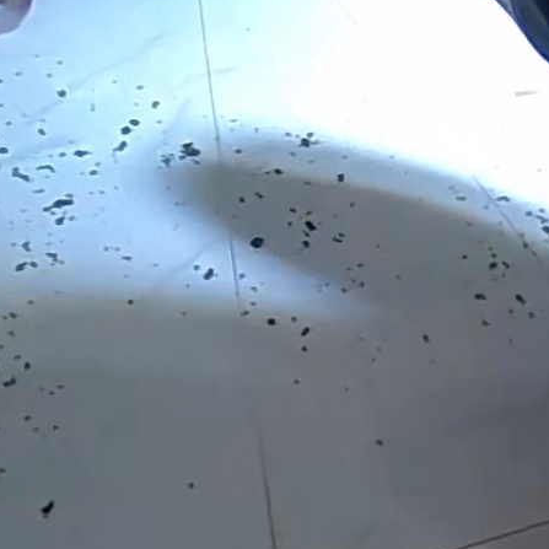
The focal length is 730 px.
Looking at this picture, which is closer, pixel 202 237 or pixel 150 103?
pixel 202 237

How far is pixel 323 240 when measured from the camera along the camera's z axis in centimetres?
62.4

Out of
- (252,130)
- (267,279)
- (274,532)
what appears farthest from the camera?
(252,130)

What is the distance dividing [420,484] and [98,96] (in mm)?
498

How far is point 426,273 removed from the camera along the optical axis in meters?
0.602

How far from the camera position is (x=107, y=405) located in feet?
1.643

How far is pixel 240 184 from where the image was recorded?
0.664m

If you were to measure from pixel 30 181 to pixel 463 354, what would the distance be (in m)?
0.400

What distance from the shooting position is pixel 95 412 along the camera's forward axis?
496 millimetres

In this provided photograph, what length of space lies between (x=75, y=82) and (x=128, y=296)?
12.41 inches

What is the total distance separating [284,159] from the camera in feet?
2.277

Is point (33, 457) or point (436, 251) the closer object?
point (33, 457)

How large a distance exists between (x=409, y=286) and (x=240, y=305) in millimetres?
136

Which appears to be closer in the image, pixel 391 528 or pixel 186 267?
pixel 391 528

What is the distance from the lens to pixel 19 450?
0.479 m

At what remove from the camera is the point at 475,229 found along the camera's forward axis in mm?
643

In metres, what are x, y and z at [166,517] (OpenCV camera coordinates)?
(-0.064, 0.142, 0.455)

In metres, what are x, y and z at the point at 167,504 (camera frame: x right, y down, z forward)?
(-0.064, 0.136, 0.461)

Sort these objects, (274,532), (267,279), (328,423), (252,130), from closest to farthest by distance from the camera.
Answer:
(274,532) → (328,423) → (267,279) → (252,130)

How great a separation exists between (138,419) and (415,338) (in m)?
0.210

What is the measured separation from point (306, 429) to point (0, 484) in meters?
0.193

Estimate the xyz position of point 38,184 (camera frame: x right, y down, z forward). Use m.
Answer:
(-0.211, -0.081, 0.651)

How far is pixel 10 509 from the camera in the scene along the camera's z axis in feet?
1.489
